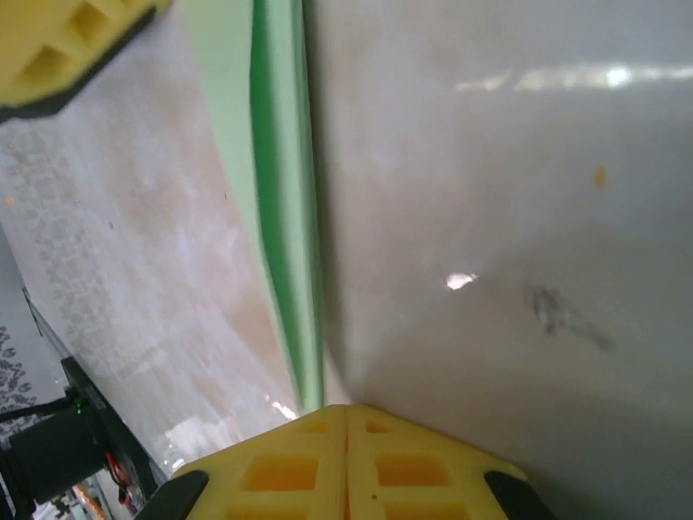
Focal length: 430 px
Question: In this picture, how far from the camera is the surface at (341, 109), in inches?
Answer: About 2.7 inches.

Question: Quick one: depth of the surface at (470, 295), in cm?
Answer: Looks like 6.1 centimeters.

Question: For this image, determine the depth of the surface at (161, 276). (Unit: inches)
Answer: The surface at (161, 276) sits about 5.9 inches away.

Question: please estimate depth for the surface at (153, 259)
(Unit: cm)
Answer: It's roughly 15.1 centimeters from the lens.

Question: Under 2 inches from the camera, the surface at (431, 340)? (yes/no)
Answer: no

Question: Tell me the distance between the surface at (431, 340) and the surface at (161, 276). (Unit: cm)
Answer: Around 11.4 centimeters.

